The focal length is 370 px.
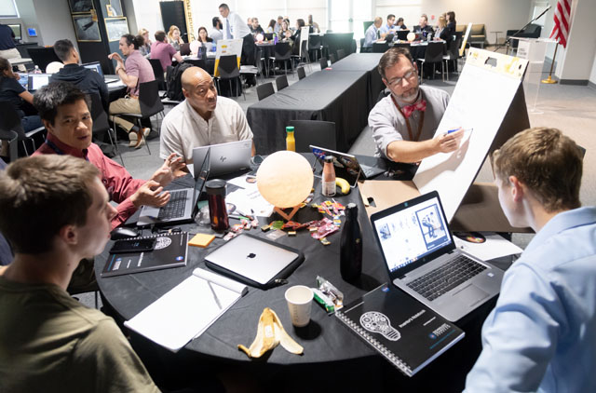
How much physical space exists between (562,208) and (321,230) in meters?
0.87

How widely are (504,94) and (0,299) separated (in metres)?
1.88

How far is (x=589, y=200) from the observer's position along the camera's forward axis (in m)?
3.23

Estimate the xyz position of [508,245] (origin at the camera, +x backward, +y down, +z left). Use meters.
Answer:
(-1.53, 0.20, -0.88)

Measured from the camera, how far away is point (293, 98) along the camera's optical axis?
4.37 m

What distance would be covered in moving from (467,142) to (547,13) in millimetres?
13014

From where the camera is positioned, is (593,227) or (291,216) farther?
(291,216)

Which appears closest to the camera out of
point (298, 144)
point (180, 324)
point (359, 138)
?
point (180, 324)

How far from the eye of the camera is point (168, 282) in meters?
1.32

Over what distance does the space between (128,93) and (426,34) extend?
26.4 feet

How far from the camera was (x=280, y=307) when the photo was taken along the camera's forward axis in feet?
3.91

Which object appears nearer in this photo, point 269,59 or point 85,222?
point 85,222

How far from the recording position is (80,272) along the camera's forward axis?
1778 millimetres

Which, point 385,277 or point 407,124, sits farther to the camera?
point 407,124

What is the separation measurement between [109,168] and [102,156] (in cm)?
9

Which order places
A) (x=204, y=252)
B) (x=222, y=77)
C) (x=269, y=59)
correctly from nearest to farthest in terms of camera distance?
(x=204, y=252)
(x=222, y=77)
(x=269, y=59)

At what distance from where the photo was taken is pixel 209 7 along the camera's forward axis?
507 inches

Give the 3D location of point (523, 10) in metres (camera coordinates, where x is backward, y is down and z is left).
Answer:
(-13.08, -6.64, -8.07)

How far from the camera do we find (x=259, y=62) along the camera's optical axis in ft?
26.9

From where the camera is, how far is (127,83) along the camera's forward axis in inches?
203

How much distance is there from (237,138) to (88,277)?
137 centimetres

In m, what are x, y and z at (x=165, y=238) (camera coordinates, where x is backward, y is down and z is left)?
(-1.58, 0.18, 0.57)

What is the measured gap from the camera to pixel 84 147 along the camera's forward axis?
6.60ft
